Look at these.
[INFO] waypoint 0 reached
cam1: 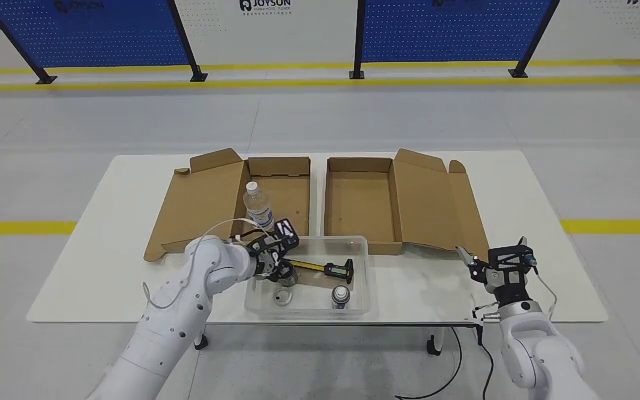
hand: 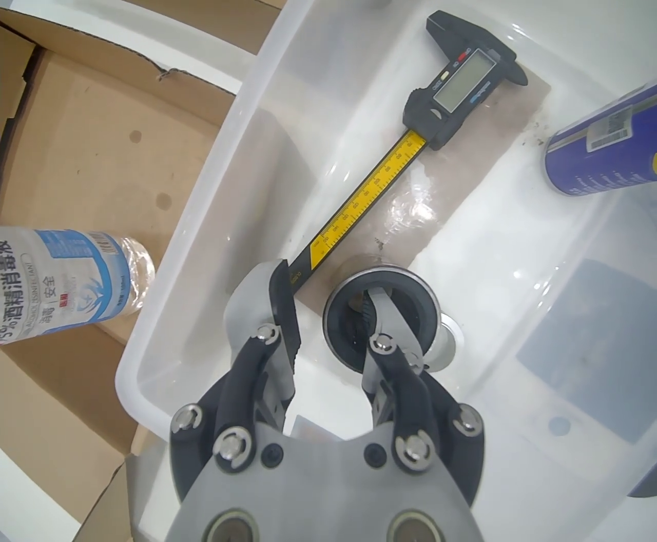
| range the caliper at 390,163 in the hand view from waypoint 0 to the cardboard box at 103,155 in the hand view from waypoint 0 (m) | 0.230 |
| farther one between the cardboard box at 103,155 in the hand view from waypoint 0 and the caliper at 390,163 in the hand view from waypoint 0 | cardboard box |
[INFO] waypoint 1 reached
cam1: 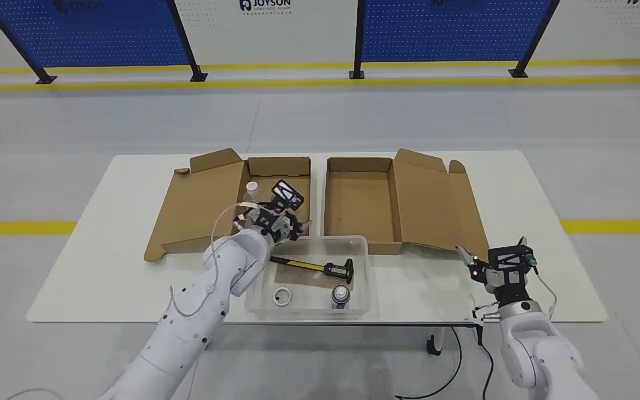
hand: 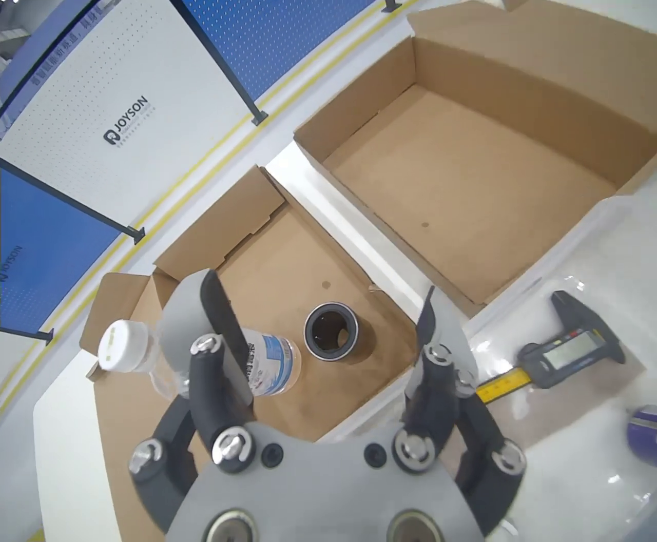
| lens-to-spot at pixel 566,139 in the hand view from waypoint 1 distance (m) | 0.234 |
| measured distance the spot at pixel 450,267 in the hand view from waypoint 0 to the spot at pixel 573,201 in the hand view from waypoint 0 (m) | 0.089 |
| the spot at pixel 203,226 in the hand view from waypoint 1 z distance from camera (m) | 0.342 |
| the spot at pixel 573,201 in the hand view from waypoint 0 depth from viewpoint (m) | 0.149 |
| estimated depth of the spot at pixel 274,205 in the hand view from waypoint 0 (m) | 0.137 |
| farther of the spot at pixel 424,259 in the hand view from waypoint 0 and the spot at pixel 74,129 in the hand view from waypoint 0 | spot at pixel 74,129 in the hand view from waypoint 0 |
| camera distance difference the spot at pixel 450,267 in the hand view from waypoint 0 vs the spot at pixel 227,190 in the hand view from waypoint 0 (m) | 0.076 |
